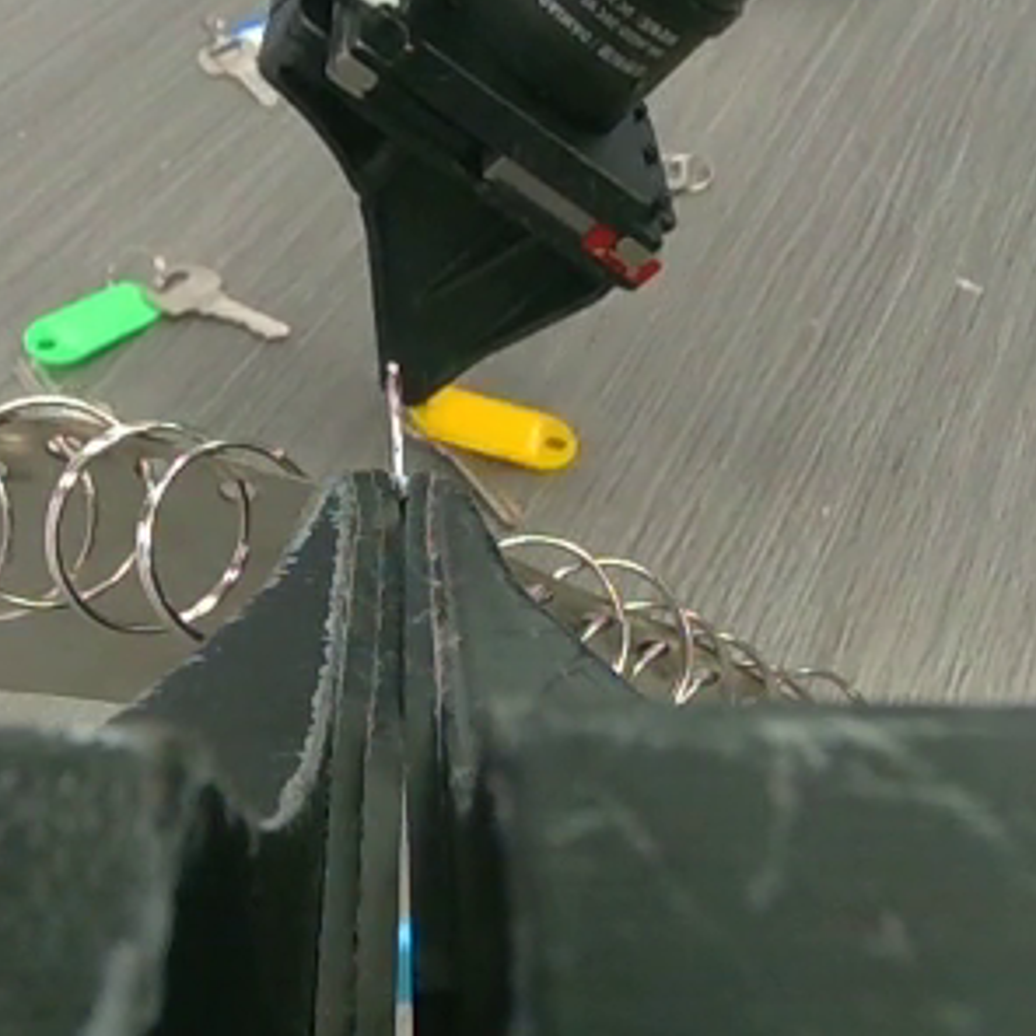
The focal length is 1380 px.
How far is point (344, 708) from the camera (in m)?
0.084
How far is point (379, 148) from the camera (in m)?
0.307
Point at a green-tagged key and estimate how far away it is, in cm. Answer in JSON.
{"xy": [103, 320], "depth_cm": 43.4}
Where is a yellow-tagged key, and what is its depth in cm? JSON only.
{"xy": [463, 418], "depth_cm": 38.9}
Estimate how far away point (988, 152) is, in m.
0.486
